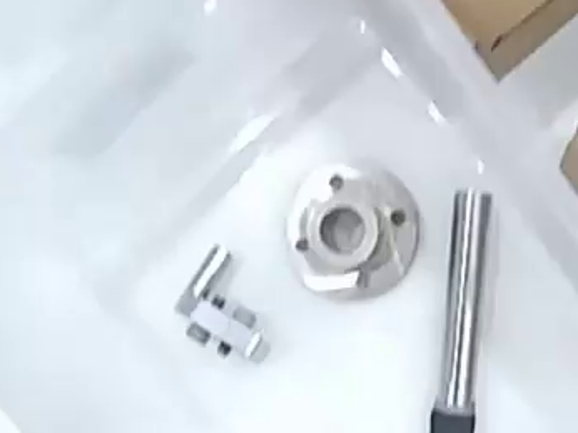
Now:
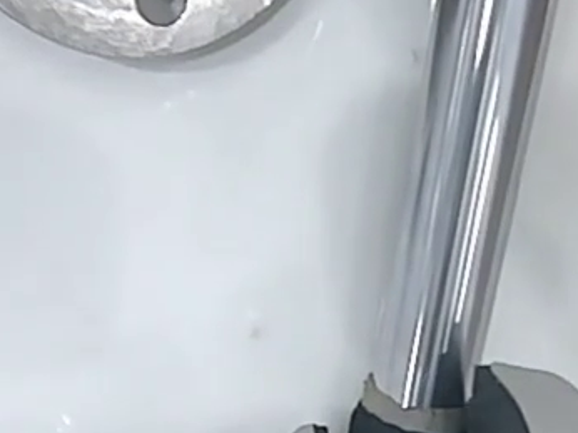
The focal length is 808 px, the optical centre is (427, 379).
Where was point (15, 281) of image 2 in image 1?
[312, 377]
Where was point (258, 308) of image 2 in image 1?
[397, 381]
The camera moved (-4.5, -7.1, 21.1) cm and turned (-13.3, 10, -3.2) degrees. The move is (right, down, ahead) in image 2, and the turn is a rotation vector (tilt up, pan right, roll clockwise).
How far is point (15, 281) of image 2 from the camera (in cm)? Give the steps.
In image 1: (312, 377)
Lens distortion: small
With the camera's turn undone = (312, 377) rotated by (13.3, -10, 3.2) degrees = (162, 170)
Parallax in x = 162 - 15 = 147 px
Pixels from centre = 162 - 427 = -265 px
Depth = (focal length * move right - pixels from centre * move ahead) / parallax = (808 * (-4.5) - (-265) * 21.1) / 147 = (-3636 - (-5591.5)) / 147 = 1955.5 / 147 = 13.3 cm
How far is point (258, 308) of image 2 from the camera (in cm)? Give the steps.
In image 1: (397, 381)
Lens distortion: small
With the camera's turn undone = (397, 381) rotated by (13.3, -10, 3.2) degrees = (255, 182)
Parallax in y = 182 - 308 = -126 px
Pixels from centre = 182 - 379 = -197 px
Depth = (focal length * move down - pixels from centre * move ahead) / parallax = (808 * (-7.1) - (-197) * 21.1) / (-126) = (-5736.8 - (-4156.7)) / (-126) = -1580.1 / (-126) = 12.5 cm
